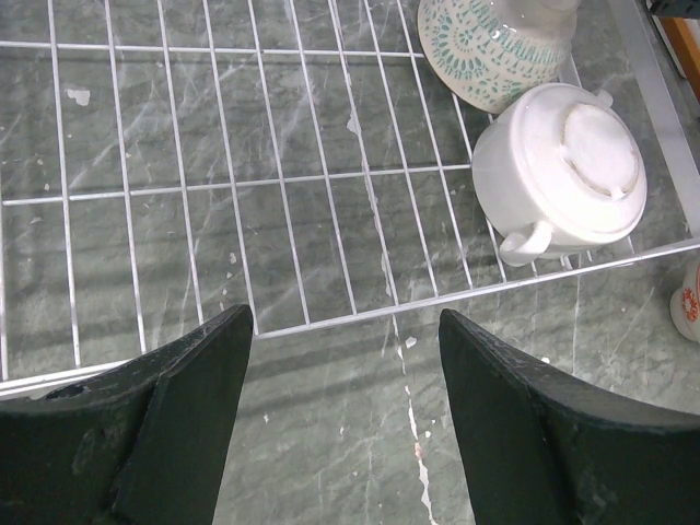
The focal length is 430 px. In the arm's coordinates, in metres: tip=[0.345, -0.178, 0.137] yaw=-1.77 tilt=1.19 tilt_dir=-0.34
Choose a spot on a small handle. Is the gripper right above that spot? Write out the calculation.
Small handle: at (518, 251)
Where the gripper would land: (287, 352)
Error right in the picture ≈ 0.117 m
Error up in the picture ≈ 0.055 m
Picture right, in the arm's axes = (cos(yaw), sin(yaw)) = (cos(-1.77), sin(-1.77)) = (-0.198, -0.980)
Picture up, in the arm's axes = (-sin(yaw), cos(yaw)) = (0.980, -0.198)
Move = error right × picture right + error up × picture up = 0.117 × (-0.198, -0.980) + 0.055 × (0.980, -0.198) = (0.031, -0.126) m
Goal = tip + move = (0.345, -0.178) + (0.031, -0.126) = (0.376, -0.304) m
Distance to move = √(0.031² + (-0.126)²) = 0.130 m
Lined up (within 0.02 m)? 0.130 ≥ 0.02, so no
